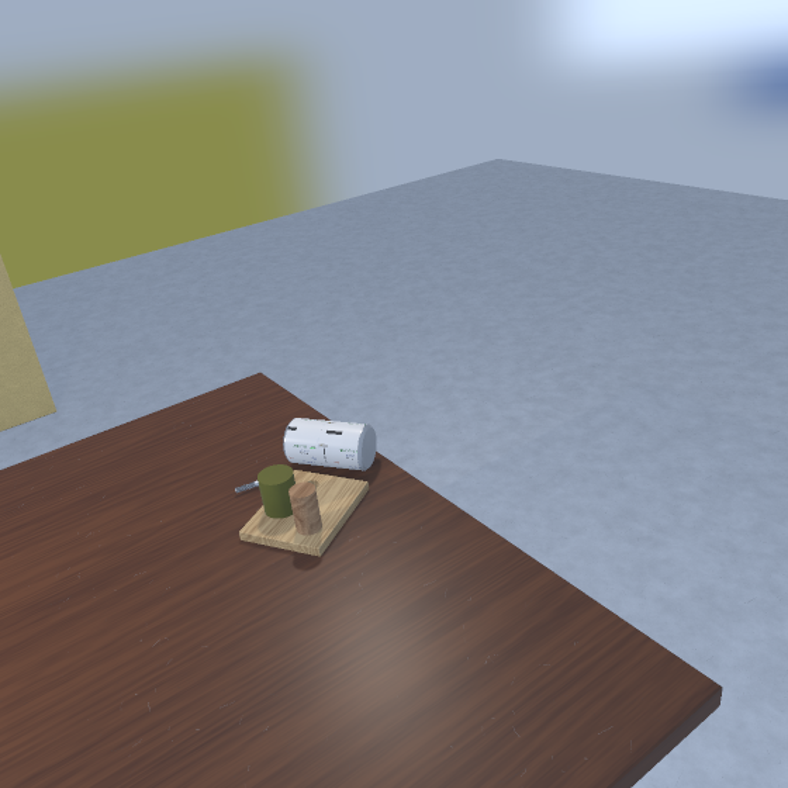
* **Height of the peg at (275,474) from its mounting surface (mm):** 53 millimetres
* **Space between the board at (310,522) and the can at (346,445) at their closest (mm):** 16 millimetres
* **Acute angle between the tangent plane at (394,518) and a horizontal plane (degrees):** 0°
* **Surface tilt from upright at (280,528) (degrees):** 90°
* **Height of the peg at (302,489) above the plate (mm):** 58 millimetres
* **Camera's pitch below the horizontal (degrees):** 28°
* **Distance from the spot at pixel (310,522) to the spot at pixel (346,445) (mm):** 148 millimetres
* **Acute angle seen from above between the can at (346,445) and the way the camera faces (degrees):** 68°
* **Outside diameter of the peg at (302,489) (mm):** 33 millimetres
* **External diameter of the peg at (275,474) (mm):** 47 millimetres
